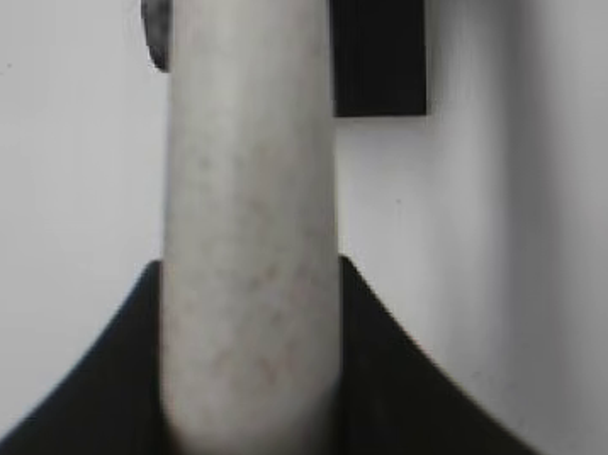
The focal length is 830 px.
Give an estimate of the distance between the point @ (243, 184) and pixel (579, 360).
approx. 192 mm
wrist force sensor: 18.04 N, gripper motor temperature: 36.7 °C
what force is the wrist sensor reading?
the wrist force sensor reads 18.04 N.
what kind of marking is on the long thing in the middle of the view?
it has faint brownish speckles and blotches scattered over it.
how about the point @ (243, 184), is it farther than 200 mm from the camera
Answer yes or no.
no
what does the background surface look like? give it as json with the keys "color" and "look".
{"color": "white or pale grey", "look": "plain and mostly smooth"}
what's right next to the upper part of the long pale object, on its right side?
a black, square-cornered block shape is right next to it on the right.
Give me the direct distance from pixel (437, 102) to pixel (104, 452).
approx. 197 mm
